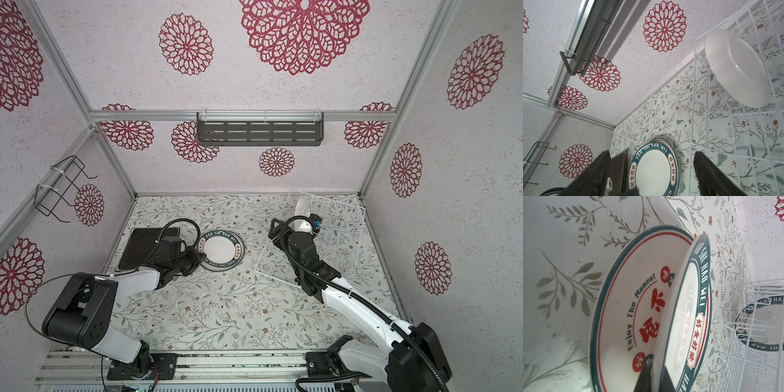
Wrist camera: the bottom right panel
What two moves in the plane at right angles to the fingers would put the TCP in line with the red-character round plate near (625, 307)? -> Left by 0.9 inches, up by 0.9 inches.
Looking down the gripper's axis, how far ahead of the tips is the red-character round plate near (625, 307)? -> ~1.7 inches.
